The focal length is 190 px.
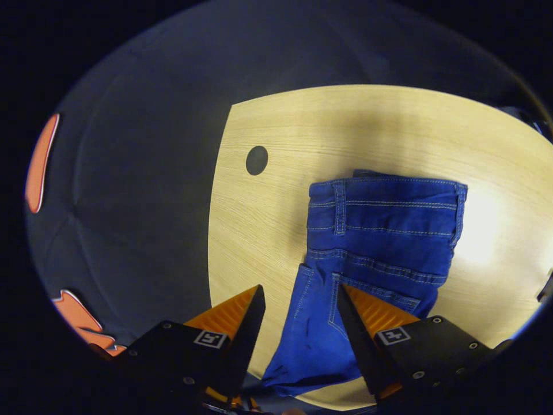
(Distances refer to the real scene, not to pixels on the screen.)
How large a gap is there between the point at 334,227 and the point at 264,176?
157 millimetres

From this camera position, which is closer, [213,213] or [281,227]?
[281,227]

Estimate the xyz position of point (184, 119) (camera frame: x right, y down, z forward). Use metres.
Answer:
(-0.176, -0.185, 0.273)

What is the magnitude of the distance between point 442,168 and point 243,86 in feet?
1.393

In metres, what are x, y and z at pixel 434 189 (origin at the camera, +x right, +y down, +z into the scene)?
(0.154, -0.022, 0.131)

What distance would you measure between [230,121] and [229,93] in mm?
79

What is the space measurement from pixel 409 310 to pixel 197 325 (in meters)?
0.204

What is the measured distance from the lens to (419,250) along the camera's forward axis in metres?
0.136

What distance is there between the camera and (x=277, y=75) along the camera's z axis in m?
0.323

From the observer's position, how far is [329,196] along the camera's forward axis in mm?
212

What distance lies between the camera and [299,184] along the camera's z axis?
25.9 centimetres

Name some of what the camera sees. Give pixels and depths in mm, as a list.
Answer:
- blue denim jeans [380,230]: 168 mm

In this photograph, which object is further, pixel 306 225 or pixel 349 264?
pixel 306 225

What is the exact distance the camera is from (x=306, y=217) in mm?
252

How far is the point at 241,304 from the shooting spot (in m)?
0.109

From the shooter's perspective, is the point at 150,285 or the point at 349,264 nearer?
the point at 349,264

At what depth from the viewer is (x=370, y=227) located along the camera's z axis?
0.176 m

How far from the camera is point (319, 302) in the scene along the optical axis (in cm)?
22.1
